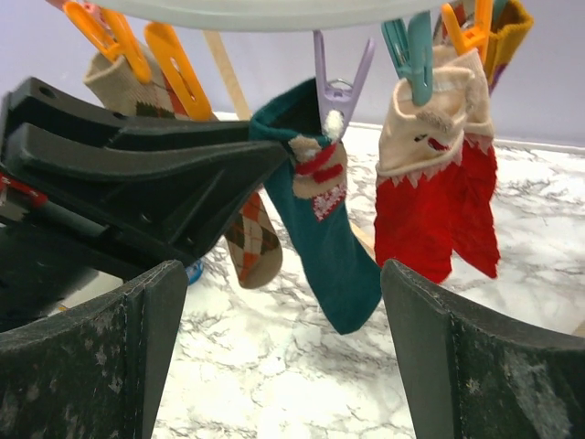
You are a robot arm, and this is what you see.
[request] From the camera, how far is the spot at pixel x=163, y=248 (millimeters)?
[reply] It's 178 millimeters away.
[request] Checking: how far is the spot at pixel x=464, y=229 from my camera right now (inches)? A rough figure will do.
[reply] Roughly 14 inches from the viewpoint.
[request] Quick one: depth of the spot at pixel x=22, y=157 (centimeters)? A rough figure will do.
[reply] I'd say 12 centimeters.
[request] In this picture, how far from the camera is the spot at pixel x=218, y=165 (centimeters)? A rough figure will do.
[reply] Maybe 18 centimeters.
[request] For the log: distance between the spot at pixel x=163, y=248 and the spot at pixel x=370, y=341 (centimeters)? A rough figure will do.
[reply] approx 38 centimeters
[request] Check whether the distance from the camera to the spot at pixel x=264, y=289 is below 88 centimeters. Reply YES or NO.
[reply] YES
